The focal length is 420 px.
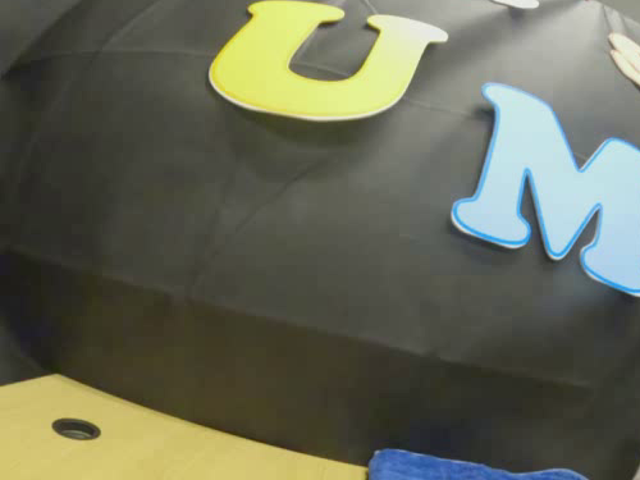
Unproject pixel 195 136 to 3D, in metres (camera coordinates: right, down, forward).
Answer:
(-0.187, -0.183, 0.579)

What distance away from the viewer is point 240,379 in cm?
50.9

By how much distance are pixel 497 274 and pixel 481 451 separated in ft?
0.977

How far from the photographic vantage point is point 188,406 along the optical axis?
50.7cm

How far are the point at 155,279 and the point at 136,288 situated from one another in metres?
0.033

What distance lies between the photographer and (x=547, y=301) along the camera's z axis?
1.738 ft

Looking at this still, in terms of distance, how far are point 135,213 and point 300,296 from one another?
27.8 cm

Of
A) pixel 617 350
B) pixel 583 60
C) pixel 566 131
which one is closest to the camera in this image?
pixel 617 350

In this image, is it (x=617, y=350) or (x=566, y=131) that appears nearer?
(x=617, y=350)

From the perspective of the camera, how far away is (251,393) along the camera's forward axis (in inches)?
19.89

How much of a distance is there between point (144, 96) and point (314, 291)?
46.5 centimetres

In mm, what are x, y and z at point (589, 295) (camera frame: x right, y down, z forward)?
(415, 76, 531)

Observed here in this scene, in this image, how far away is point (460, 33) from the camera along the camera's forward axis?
67.4cm

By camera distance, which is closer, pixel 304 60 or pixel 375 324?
pixel 375 324

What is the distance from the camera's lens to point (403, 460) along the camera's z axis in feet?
1.498

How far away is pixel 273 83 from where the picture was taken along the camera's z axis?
58.8 centimetres

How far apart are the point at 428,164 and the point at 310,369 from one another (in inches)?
14.59

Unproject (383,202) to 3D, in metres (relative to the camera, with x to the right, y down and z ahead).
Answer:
(0.086, -0.060, 0.566)

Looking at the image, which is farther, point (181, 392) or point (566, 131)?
point (566, 131)

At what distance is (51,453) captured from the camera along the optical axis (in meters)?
0.286

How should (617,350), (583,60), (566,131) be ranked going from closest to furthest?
(617,350)
(566,131)
(583,60)

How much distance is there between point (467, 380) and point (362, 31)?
0.687m

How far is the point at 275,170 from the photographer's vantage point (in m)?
0.571
